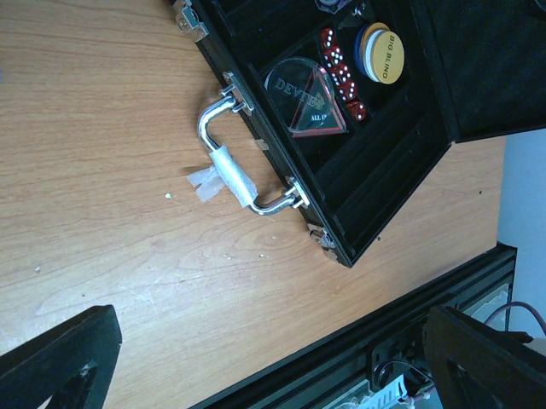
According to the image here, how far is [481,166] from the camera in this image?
0.510m

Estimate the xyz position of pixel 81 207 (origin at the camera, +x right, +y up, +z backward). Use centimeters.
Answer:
(-12.4, -0.1, -21.9)

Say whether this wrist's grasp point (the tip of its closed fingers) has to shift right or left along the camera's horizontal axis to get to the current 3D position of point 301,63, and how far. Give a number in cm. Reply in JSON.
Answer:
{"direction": "right", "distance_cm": 2.6}

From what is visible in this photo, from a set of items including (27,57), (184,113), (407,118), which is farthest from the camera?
(407,118)

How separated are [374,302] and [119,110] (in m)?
0.351

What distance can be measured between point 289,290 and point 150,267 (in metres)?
0.141

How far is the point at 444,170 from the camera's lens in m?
0.451

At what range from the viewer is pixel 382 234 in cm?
40.0

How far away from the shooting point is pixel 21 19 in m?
0.188

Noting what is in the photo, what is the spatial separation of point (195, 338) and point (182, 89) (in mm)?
202

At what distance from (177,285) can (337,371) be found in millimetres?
236

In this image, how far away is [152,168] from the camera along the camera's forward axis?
24.0cm

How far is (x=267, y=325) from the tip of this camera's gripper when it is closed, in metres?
0.242

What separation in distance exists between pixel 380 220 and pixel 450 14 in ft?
0.685

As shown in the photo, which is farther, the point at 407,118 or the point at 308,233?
the point at 407,118

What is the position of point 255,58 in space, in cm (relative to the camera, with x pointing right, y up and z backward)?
(-1.1, 11.4, -25.6)

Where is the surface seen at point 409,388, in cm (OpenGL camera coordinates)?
(20.7, -27.0, -48.9)

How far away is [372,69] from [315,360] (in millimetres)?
309

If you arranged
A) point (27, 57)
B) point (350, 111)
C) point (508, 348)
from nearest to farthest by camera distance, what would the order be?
point (508, 348) → point (27, 57) → point (350, 111)

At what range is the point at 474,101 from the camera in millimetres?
360

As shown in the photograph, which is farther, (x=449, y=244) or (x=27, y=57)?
(x=449, y=244)

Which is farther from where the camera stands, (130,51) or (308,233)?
(308,233)

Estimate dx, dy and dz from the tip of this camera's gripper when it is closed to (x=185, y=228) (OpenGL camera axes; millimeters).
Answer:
(-67, 17, -166)

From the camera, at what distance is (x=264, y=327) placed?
32.1cm

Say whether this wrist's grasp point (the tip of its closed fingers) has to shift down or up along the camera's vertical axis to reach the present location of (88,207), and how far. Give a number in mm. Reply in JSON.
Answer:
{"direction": "up", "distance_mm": 34}

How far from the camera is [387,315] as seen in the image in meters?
0.431

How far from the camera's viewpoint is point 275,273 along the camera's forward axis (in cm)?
31.8
